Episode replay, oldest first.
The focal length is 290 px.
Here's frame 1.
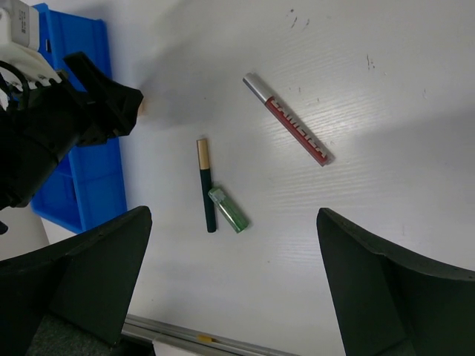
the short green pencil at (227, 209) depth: 38 cm
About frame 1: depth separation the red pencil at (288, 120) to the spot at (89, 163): 15 cm
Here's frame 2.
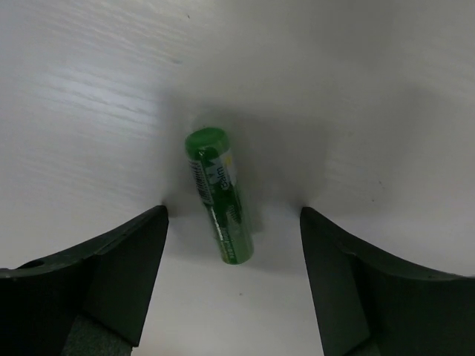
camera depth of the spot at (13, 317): 6 cm
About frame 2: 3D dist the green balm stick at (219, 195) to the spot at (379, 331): 7 cm
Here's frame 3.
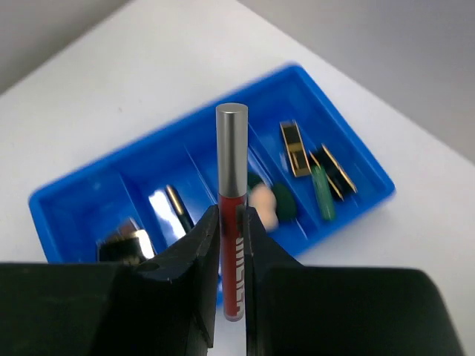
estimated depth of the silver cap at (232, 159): 13 cm
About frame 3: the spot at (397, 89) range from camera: 41 cm
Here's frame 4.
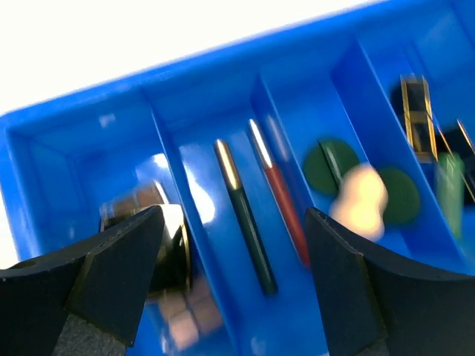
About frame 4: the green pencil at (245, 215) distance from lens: 23 cm
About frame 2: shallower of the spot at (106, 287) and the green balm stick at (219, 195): the spot at (106, 287)
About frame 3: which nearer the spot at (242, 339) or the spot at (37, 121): the spot at (242, 339)
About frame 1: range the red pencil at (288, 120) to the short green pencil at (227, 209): 14 cm
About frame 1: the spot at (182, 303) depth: 51 cm
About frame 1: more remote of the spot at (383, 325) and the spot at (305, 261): the spot at (305, 261)
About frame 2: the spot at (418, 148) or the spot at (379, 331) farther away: the spot at (418, 148)
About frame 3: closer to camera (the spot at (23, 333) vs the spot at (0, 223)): the spot at (23, 333)
